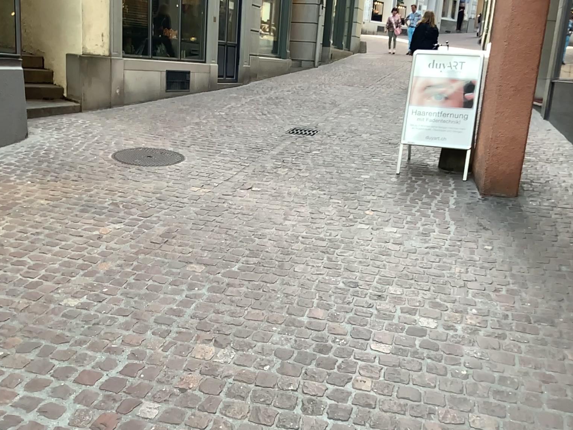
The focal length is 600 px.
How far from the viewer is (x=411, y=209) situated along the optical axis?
4.67 metres

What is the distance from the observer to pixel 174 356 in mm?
2607

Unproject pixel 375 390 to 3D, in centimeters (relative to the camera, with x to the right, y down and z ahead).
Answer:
(36, 71, 245)

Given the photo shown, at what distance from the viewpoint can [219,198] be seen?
4.76 m

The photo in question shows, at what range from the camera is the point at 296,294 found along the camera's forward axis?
3.23 m

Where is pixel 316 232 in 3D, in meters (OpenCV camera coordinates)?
(0.20, 0.12, 4.11)

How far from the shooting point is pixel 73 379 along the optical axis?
2415 millimetres

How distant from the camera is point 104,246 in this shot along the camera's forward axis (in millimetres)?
3743

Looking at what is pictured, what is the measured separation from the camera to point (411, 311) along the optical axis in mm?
3102

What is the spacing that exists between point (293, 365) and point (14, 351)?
122cm

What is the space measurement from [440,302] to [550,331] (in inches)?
20.9

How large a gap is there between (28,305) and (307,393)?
151 cm

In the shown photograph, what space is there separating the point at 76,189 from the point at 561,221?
12.3 feet

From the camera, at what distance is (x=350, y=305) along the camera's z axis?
3130 mm

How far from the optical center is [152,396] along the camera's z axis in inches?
91.9

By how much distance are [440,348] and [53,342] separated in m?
1.75

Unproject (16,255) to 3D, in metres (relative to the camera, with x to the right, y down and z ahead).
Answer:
(-1.61, 0.24, 3.54)

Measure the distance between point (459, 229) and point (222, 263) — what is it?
1.75 m
